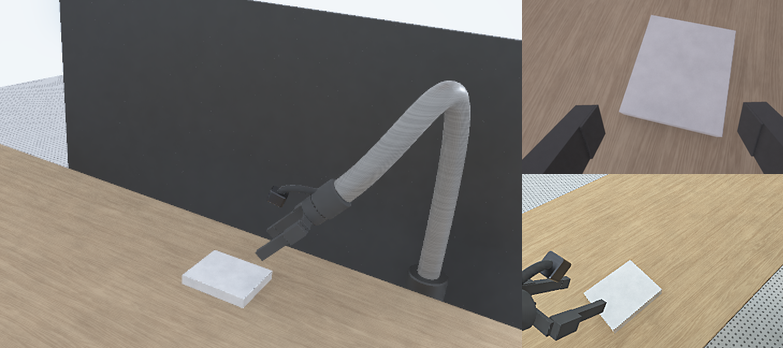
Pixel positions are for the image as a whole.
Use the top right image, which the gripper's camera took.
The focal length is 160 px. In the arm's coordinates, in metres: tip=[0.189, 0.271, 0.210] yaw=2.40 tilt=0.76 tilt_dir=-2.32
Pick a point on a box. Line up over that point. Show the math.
Box: pixel (682, 76)
Where the gripper would land if lowered straight down: (670, 129)
Offset right in the image ~ 0.016 m
Offset up in the image ~ 0.065 m
Image right, in the arm's axes = (cos(yaw), sin(yaw)) = (cos(2.40), sin(2.40)) = (-0.737, 0.675)
Image up, in the arm's axes = (-sin(yaw), cos(yaw)) = (-0.675, -0.737)
Move = offset right * image right + offset up * image up = 0.016 * (-0.737, 0.675) + 0.065 * (-0.675, -0.737) = (-0.056, -0.037) m
Goal = tip + move = (0.189, 0.271) + (-0.056, -0.037) = (0.133, 0.234) m
Length of the move = sqrt((-0.056)**2 + (-0.037)**2) = 0.067 m
Lined up already (within 0.02 m)? 0.067 >= 0.02, so no
